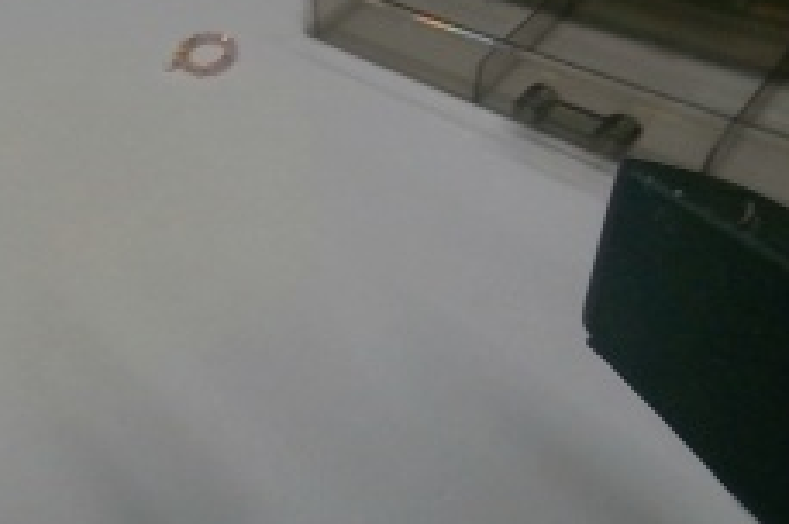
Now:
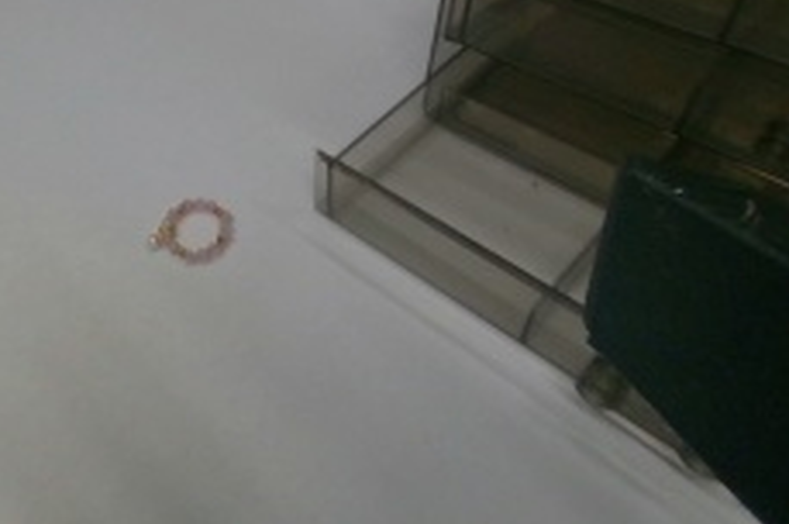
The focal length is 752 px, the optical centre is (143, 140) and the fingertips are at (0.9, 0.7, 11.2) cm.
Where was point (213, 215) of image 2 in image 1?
[218, 43]
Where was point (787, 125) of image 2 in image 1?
out of view
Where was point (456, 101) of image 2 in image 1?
out of view
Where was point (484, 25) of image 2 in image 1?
out of view
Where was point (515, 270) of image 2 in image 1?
[465, 31]
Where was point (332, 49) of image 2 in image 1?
out of view
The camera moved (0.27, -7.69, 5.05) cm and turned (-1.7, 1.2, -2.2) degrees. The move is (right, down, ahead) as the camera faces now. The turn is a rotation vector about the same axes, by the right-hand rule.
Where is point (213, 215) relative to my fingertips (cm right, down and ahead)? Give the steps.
Same point in image 1: (218, 43)
Lens distortion: small
Corrected for the turn = (218, 43) rotated by (1.7, -1.2, 2.2) degrees = (207, 23)
Parallax in y = 23 - 215 = -192 px
Pixels from centre = 23 - 140 = -117 px
Depth = (focal length * move down - pixels from centre * move ahead) / parallax = (752 * (-7.69) - (-117) * 5.05) / (-192) = (-5782.88 - (-590.85)) / (-192) = -5192.03 / (-192) = 27.0 cm
Right of the camera = (x - centre x) * depth / focal length = (213 - 143) * 27.0 / 752 = 2.5 cm
Down from the camera = (y - centre y) * depth / focal length = (215 - 140) * 27.0 / 752 = 2.7 cm
From the fingertips = (right, down, depth) - fingertips = (2.5, 2.7, 27.0) - (0.9, 0.7, 11.2) = (1.6, 2.0, 15.8) cm
Is that point where the fingertips would close? no
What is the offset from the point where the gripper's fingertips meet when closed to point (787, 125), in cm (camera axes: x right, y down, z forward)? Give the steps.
Same point in image 1: out of view, so can't triangulate
Estimated depth ~ 19.8 cm
Right of the camera ~ 17.2 cm
Down from the camera ~ -0.4 cm
From the fingertips = (right, down, depth) - fingertips = (17.2, -0.4, 19.8) - (0.9, 0.7, 11.2) = (16.3, -1.1, 8.6) cm
Is that point where the fingertips would close? no
